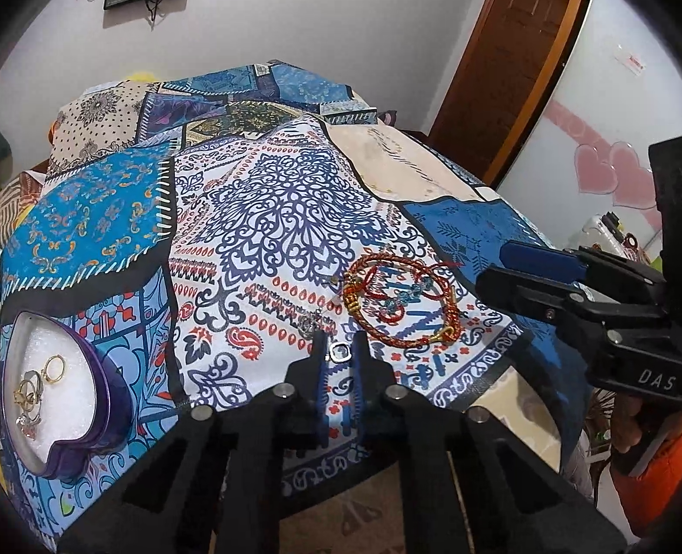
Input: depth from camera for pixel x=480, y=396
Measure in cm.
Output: 9.8
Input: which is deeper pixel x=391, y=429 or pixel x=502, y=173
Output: pixel x=502, y=173
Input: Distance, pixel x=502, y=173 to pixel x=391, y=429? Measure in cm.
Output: 131.4
